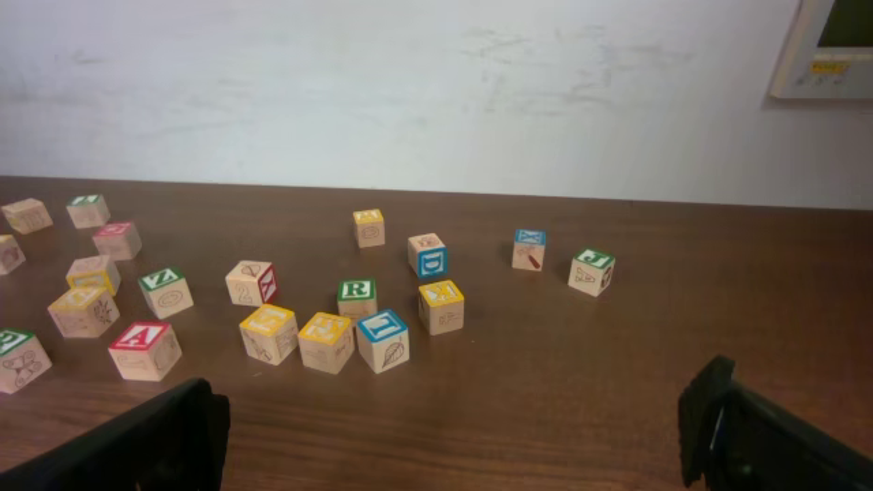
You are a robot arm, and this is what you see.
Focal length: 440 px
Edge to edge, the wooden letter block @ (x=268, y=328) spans 4.4 centimeters.
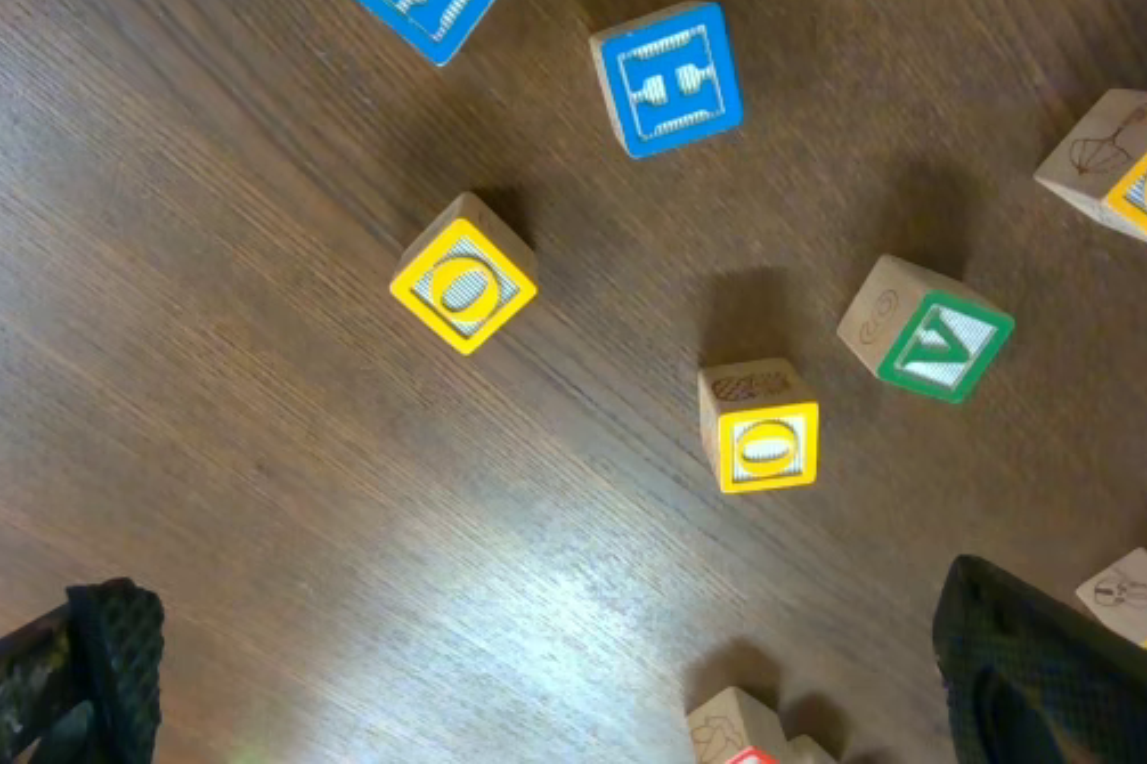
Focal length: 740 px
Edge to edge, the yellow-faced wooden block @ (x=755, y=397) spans 3.4 centimeters.
